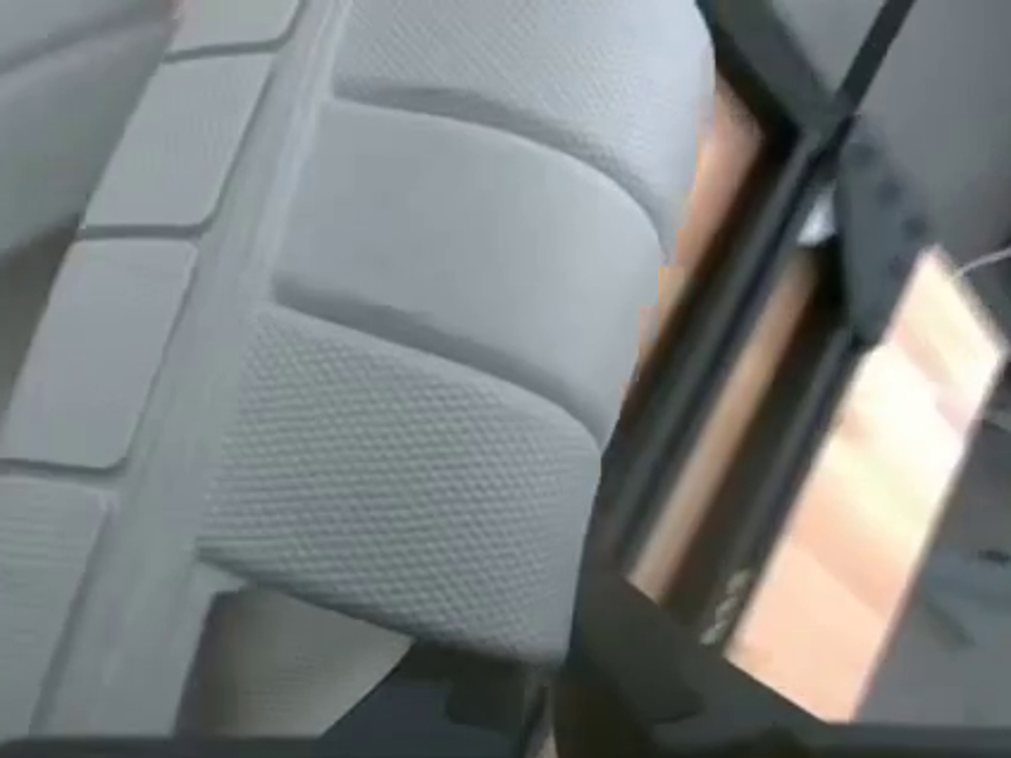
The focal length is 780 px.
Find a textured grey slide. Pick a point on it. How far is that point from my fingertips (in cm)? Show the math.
Where the fingertips would meet: pixel (535, 565), depth ≈ 10.9 cm
Textured grey slide: pixel (315, 401), depth ≈ 7.9 cm
Ahead = object depth − fingertip depth = 7.9 − 10.9 = -3.0 cm
Right of the fingertips ≈ -2.5 cm
Down from the fingertips ≈ -2.2 cm
Total distance = √(ahead² + right² + down²) = √((-3.0)² + (-2.5)² + (-2.2)²) = 4.5 cm
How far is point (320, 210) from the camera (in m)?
0.083
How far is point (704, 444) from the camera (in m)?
0.262
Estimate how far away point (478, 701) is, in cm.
6.2
